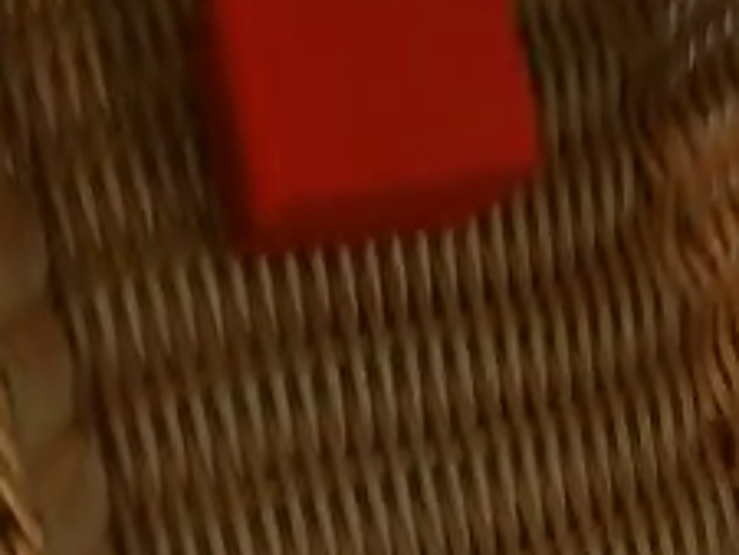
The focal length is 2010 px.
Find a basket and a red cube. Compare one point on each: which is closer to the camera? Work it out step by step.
Basket: pixel (566, 533), depth ~ 40.4 cm
Red cube: pixel (369, 67), depth ~ 34.9 cm
Compare the depths: 34.9 < 40.4
Closer: red cube
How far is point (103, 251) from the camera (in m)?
0.392
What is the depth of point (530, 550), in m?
0.401
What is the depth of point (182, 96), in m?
0.396
